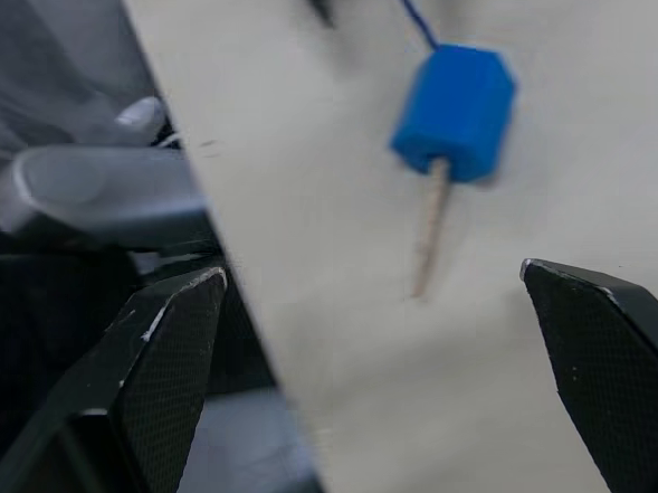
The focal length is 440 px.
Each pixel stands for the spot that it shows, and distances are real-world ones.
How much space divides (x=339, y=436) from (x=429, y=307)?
0.046 metres

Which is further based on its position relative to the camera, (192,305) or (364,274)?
(364,274)

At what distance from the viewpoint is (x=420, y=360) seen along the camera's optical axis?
0.413ft

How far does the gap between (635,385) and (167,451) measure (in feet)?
0.239

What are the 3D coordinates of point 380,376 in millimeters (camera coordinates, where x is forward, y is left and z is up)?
(128, -15, -38)

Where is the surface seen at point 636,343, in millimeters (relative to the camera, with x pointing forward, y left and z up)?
(64, -46, -15)

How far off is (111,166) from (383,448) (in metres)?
0.332

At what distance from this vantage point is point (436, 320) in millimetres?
128

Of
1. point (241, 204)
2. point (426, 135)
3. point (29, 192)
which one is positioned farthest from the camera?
point (29, 192)

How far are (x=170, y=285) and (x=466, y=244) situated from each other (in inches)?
3.45

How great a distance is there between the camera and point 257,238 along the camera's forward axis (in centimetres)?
15.3

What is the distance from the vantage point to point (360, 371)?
0.428ft

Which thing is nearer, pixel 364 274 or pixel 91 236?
pixel 364 274

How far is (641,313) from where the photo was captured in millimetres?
67

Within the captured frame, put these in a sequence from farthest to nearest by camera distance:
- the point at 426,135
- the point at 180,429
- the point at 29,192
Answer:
the point at 29,192 > the point at 426,135 > the point at 180,429

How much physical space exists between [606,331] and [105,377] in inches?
3.05

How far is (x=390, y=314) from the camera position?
0.133 m

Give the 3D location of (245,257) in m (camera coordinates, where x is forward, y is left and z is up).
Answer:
(0.152, 0.029, -0.004)

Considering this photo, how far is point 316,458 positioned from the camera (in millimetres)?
126

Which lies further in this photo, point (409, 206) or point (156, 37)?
point (156, 37)

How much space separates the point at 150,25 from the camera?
0.646ft

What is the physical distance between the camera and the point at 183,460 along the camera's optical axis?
7.7cm
